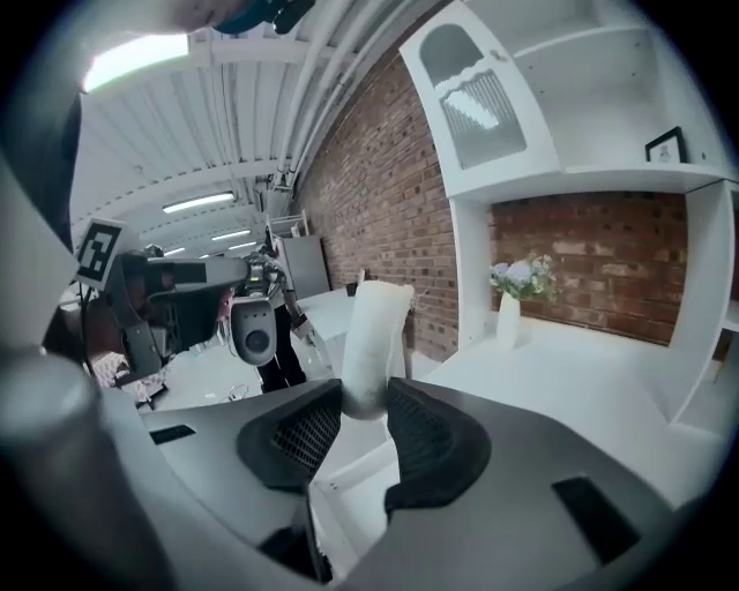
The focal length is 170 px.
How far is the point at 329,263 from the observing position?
224.9 cm

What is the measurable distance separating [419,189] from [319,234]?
1.780 m

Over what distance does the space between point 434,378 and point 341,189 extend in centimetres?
166.6

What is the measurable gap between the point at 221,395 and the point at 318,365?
1.083 meters

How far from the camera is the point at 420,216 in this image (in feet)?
2.872

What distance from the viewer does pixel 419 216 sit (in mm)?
883

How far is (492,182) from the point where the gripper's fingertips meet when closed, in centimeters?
47.0

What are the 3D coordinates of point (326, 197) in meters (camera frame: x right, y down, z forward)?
(-0.475, -1.078, 1.826)

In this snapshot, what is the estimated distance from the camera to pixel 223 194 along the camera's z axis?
1.905 metres

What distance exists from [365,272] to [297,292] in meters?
1.040

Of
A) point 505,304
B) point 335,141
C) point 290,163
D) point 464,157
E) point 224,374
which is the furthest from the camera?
point 290,163

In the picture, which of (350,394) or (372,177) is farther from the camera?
(372,177)

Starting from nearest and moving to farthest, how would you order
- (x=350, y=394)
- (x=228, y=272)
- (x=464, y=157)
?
1. (x=350, y=394)
2. (x=228, y=272)
3. (x=464, y=157)

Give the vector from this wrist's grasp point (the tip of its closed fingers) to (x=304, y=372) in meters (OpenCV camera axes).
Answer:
(-0.652, 0.785, 1.550)

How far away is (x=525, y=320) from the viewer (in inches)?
19.51

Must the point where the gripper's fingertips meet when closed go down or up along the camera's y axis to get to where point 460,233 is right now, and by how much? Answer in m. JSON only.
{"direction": "up", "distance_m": 0.221}

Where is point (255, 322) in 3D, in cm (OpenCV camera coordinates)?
(-20.3, 5.6, 28.1)

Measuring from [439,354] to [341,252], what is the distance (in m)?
1.392

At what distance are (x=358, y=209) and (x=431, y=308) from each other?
976 mm

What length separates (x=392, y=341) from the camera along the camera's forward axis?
0.104m

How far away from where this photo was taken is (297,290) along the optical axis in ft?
6.858

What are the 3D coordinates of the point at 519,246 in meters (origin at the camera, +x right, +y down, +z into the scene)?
(0.564, -0.169, 0.517)

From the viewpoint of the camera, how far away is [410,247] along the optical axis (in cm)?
101.1

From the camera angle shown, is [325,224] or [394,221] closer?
[394,221]

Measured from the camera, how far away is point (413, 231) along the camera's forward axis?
37.43 inches

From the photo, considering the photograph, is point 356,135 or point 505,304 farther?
point 356,135

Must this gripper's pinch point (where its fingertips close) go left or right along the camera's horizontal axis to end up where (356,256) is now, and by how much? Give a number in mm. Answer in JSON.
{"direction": "left", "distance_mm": 100}
